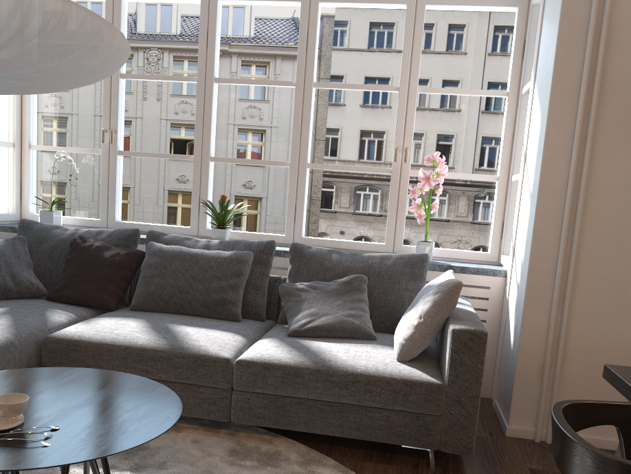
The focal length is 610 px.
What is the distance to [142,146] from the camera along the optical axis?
62.3 metres

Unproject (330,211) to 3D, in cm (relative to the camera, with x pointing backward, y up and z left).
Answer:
(-5971, 245, -150)

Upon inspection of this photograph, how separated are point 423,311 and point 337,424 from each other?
649 mm

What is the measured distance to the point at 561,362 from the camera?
3024mm

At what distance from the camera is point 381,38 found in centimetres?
5777

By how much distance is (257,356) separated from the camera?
2.77 m

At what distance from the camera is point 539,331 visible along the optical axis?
10.1ft

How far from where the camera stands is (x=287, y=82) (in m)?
4.18

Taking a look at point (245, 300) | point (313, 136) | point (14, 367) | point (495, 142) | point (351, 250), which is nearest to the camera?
point (14, 367)

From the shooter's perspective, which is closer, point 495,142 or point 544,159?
point 544,159

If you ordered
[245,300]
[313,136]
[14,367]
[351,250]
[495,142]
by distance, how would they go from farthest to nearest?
[313,136]
[495,142]
[351,250]
[245,300]
[14,367]

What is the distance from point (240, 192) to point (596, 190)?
192 feet

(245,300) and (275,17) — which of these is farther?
(275,17)

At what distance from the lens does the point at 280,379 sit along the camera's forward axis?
2689mm

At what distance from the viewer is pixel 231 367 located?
2.74 metres

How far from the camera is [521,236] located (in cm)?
335

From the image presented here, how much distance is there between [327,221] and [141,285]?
185 ft

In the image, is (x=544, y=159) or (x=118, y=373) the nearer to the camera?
(x=118, y=373)

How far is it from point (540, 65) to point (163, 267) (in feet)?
7.73

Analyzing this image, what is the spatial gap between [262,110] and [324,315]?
5856cm

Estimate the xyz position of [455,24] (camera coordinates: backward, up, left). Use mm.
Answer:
(-55581, 18716, -12369)

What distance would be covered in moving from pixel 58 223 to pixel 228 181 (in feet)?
188

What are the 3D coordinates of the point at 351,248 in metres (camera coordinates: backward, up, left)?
(-4.15, -0.08, -0.25)
